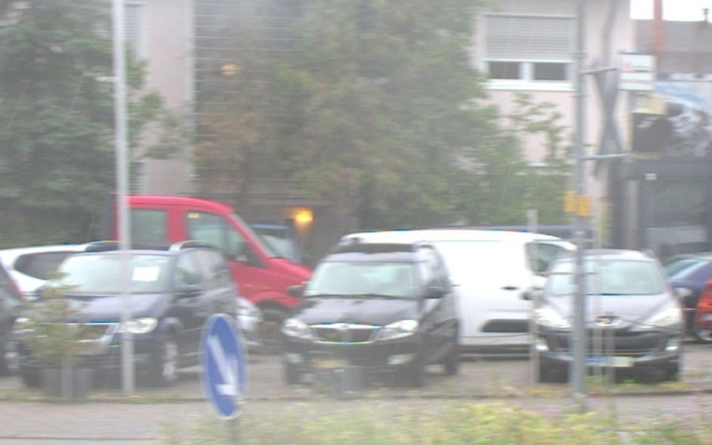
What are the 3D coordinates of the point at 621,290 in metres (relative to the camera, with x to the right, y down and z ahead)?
(2.98, 0.76, 29.96)

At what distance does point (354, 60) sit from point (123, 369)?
18.2m

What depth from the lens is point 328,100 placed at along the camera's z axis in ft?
160

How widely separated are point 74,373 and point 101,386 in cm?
31

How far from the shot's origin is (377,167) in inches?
1814

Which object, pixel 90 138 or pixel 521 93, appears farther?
pixel 521 93

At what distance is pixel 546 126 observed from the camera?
47.8 metres

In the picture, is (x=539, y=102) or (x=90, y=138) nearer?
(x=90, y=138)

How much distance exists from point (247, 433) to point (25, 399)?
41.6 ft

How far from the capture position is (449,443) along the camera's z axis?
15.3 meters

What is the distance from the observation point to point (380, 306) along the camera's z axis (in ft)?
97.8

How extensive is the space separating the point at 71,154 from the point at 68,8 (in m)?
2.79

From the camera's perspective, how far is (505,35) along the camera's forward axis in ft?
167

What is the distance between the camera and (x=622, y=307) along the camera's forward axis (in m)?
30.1

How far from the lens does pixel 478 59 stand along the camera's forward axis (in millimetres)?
47569

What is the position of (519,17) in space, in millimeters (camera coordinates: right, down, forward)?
(3125, -3911, 51215)

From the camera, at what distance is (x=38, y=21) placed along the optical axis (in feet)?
139

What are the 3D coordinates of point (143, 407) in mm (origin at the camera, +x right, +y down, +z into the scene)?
(-2126, 1842, 26447)

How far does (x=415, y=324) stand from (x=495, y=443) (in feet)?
46.2

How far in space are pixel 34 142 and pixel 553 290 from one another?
14606 mm
